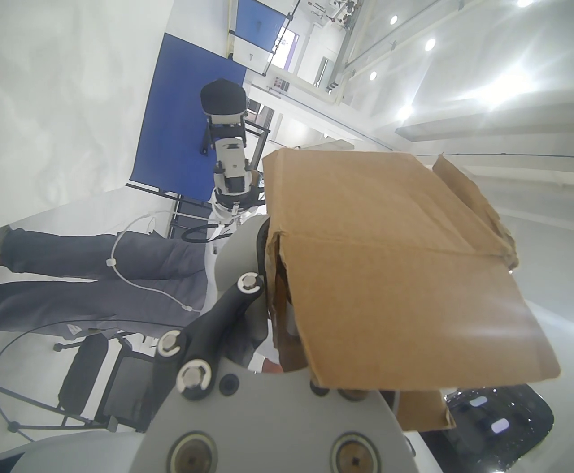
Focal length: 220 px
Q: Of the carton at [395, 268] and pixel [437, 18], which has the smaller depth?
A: carton at [395, 268]
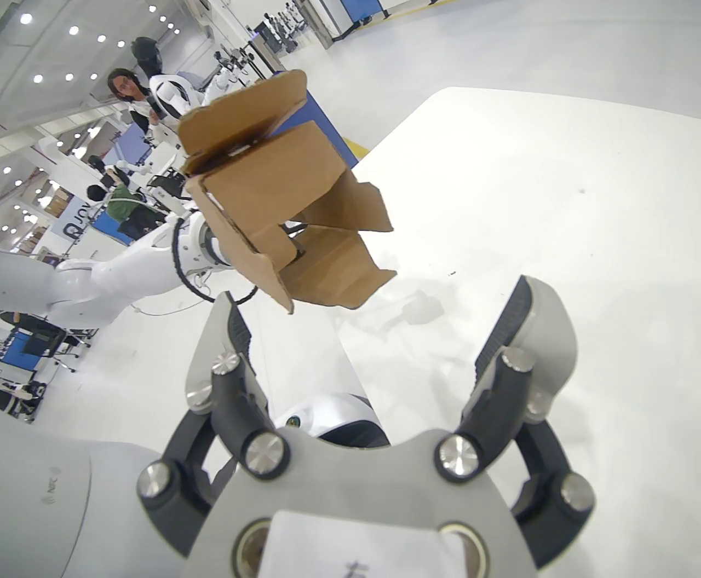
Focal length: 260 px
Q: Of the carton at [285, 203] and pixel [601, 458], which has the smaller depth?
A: carton at [285, 203]
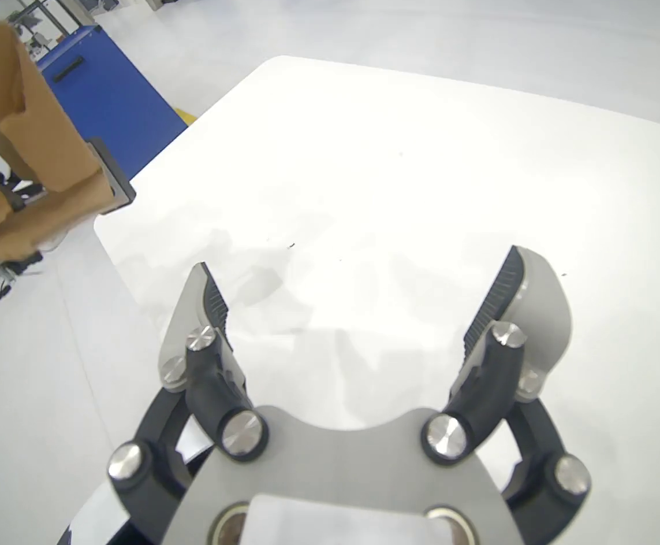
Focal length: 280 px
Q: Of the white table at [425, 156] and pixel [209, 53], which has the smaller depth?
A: white table at [425, 156]
